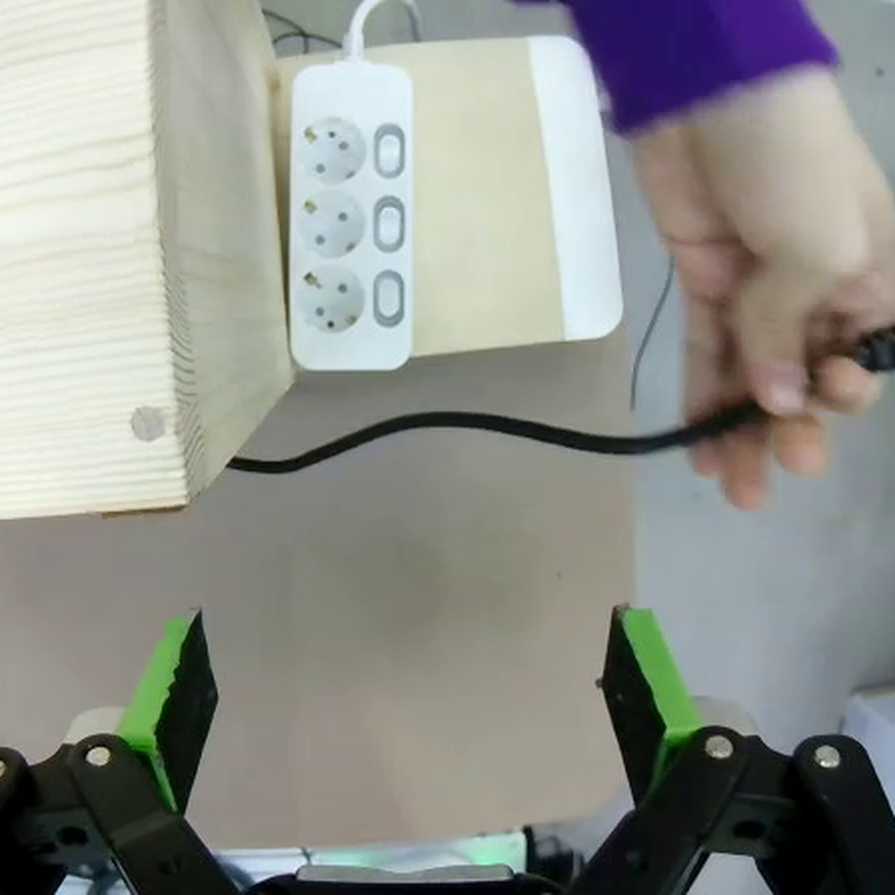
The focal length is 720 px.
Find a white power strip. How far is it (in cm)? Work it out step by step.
Pixel: (352, 104)
Endpoints: (289, 179), (411, 181)
Size in the image = sqrt((411 - 289)**2 + (181 - 179)**2) = 122 px
Physical size ~ 6.8 cm
Distance = focal length * physical size / size in the image = 720 * 6.8 / 122 = 40.1 cm
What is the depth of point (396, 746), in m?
0.54
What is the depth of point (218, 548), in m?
0.51
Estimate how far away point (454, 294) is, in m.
0.43
